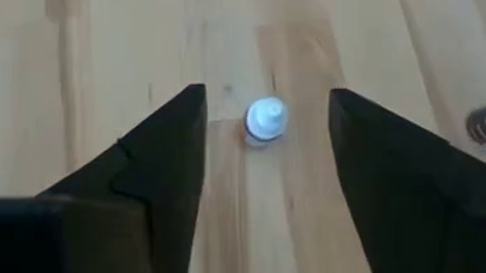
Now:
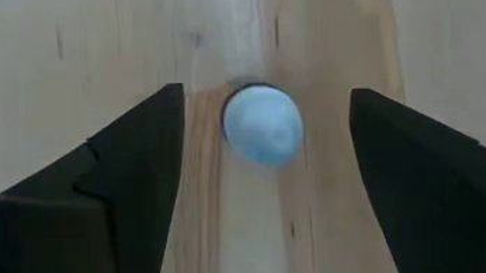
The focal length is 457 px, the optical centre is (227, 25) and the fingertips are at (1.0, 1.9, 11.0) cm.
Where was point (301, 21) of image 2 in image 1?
[288, 78]
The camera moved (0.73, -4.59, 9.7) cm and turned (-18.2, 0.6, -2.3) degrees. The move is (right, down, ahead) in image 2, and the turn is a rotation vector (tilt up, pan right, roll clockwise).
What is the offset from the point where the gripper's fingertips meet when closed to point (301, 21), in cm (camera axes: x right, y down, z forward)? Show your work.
In image 1: (288, 78)
Lens distortion: small
Corrected for the turn = (288, 78) rotated by (18.2, -0.6, 2.3) degrees = (285, -66)
Shift in y = -66 − 21 = -87 px
Pixels from centre = -66 − 25 = -91 px
Depth = (focal length × move down − pixels from centre × move ahead) / shift = (457 × (-4.59) − (-91) × 9.7) / (-87) = (-2097.63 − (-882.7)) / (-87) = -1214.93 / (-87) = 14.0 cm
Right of the camera = (x − centre x) × depth / focal length = (301 − 227) × 14.0 / 457 = 2.3 cm
Down from the camera = (y − centre y) × depth / focal length = (21 − 25) × 14.0 / 457 = -0.1 cm
From the fingertips = (right, down, depth) − fingertips = (2.3, -0.1, 14.0) − (1.0, 1.9, 11.0) = (1.3, -2.0, 3.0) cm
Would closing now pinch that exact spot? no
